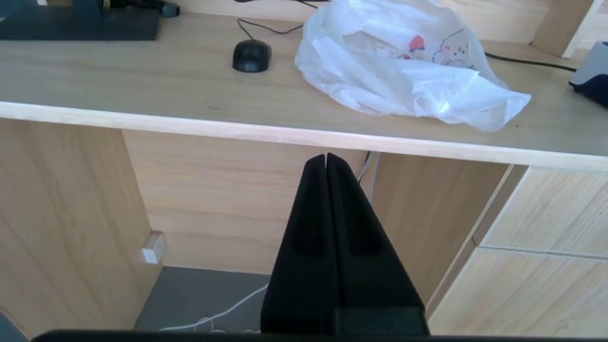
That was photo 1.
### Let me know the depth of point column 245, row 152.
The depth of point column 245, row 152 is 891 mm.

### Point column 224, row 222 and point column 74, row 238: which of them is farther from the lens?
Between point column 74, row 238 and point column 224, row 222, the one that lies farther from the camera is point column 224, row 222.

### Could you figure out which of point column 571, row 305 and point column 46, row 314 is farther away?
Of point column 571, row 305 and point column 46, row 314, the one sitting further away is point column 46, row 314.

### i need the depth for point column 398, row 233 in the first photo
From the lens, point column 398, row 233 in the first photo is about 667 mm away.

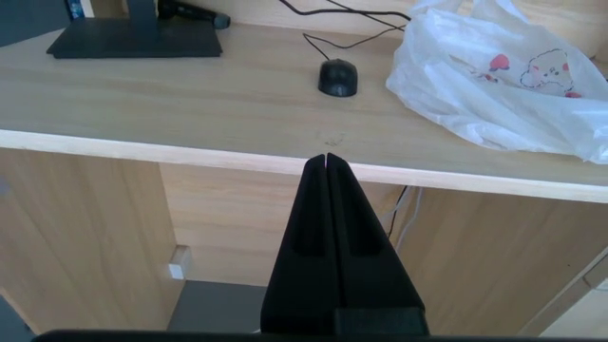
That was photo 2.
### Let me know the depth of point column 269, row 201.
The estimated depth of point column 269, row 201 from the camera is 928 mm.

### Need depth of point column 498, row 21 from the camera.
The camera's distance to point column 498, row 21 comes out to 459 mm.

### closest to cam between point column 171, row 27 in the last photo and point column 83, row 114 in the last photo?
Comparing point column 171, row 27 in the last photo and point column 83, row 114 in the last photo, the smaller distance from the camera belongs to point column 83, row 114 in the last photo.

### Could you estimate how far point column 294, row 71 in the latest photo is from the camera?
Point column 294, row 71 in the latest photo sits 447 mm from the camera.

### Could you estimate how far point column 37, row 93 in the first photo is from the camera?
The camera's distance to point column 37, row 93 in the first photo comes out to 346 mm.

